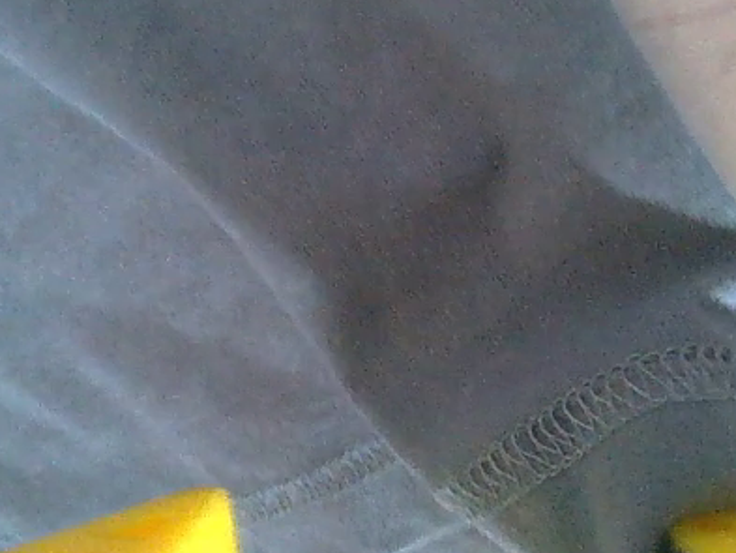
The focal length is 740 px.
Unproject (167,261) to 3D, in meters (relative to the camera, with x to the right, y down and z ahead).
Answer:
(-0.035, -0.003, 0.132)

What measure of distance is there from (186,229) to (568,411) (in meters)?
0.07

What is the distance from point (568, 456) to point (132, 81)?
0.263 ft

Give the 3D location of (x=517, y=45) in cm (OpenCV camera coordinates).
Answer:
(1.8, -2.8, 8.6)

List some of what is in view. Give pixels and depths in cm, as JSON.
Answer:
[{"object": "shirt", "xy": [570, 413], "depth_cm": 8.8}]

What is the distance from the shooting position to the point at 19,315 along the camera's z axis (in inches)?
6.18

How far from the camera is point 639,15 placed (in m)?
0.08

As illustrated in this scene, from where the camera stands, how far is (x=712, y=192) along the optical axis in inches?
3.31

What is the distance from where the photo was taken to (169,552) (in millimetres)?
75

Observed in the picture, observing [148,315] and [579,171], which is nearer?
[579,171]

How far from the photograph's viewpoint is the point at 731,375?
0.08 metres

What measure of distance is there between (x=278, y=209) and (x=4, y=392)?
10.1 centimetres

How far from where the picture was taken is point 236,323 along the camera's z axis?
132mm

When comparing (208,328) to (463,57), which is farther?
(208,328)

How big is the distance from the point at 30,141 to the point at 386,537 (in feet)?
0.32

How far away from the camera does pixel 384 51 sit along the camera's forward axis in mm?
94

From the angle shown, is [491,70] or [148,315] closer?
[491,70]

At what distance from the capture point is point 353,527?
0.455 ft
